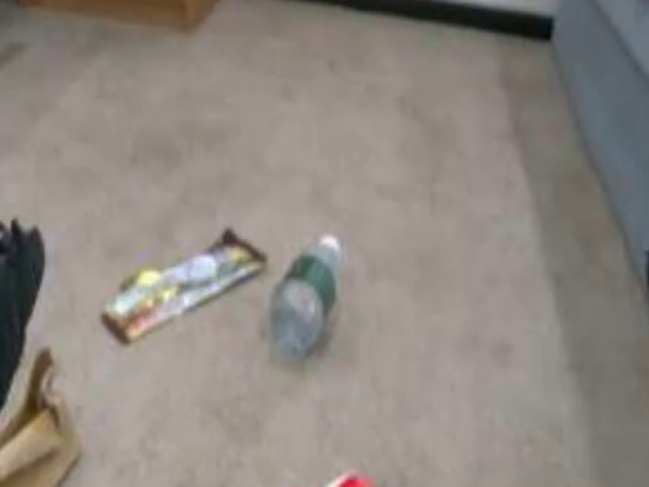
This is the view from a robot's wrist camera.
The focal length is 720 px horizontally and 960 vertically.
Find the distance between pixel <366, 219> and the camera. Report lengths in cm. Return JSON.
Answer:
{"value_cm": 102.0}
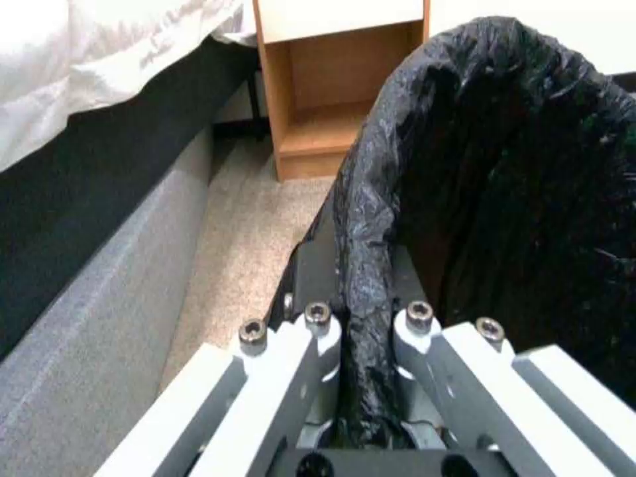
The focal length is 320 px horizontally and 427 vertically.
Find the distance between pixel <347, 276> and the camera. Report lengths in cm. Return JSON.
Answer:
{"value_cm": 9.9}
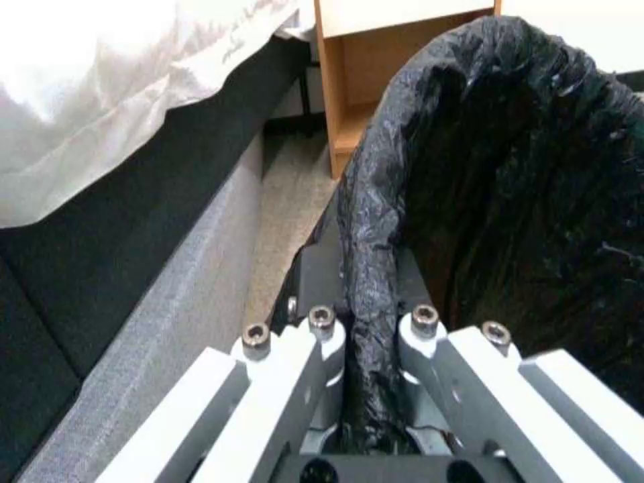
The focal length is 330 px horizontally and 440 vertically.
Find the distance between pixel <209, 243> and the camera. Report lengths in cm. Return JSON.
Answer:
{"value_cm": 44.2}
